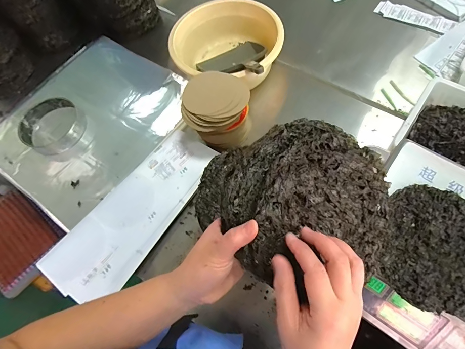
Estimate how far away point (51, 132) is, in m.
0.844
